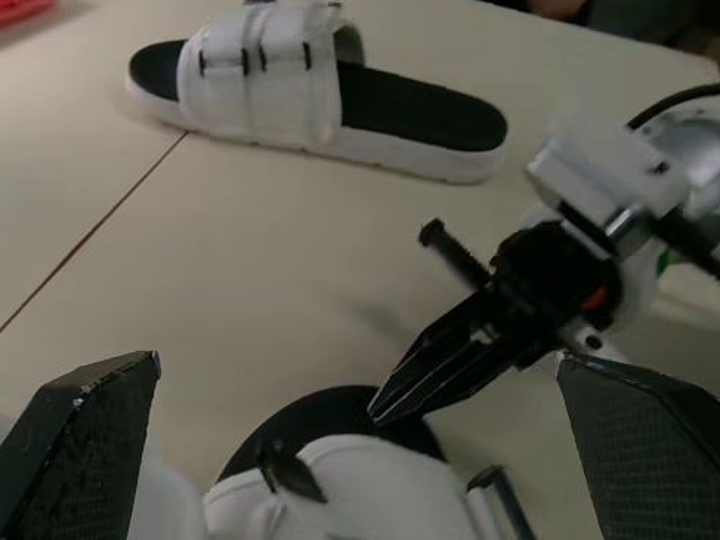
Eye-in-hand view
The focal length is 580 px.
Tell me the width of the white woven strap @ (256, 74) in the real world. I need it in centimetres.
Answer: 9.3
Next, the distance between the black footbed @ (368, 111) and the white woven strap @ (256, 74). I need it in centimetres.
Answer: 7.1
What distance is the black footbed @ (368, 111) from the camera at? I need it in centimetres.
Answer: 35.0
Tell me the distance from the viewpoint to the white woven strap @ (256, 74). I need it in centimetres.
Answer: 32.7
